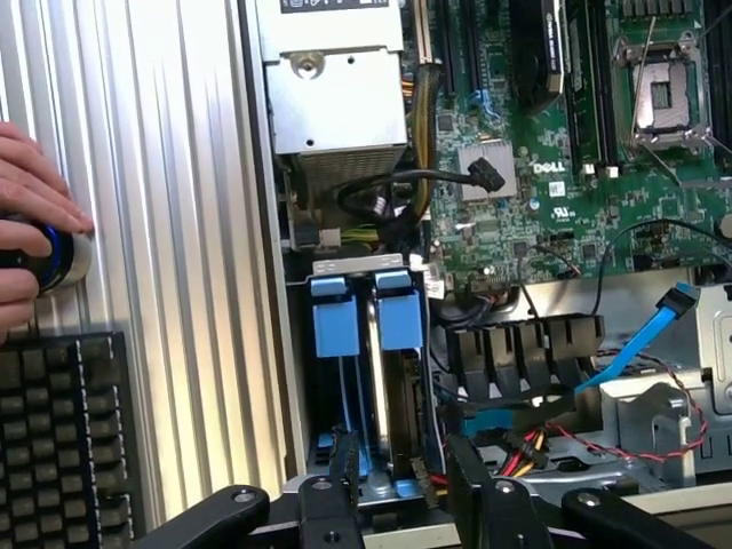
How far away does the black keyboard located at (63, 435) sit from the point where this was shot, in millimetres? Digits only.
331
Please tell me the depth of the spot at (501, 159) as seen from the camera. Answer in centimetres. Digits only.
35.3
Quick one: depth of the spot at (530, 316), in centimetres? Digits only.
38.5
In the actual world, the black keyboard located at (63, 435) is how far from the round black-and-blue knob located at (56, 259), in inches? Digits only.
5.2
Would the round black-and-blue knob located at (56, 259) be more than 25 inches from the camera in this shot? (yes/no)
no
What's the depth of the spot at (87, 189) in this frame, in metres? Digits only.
0.367
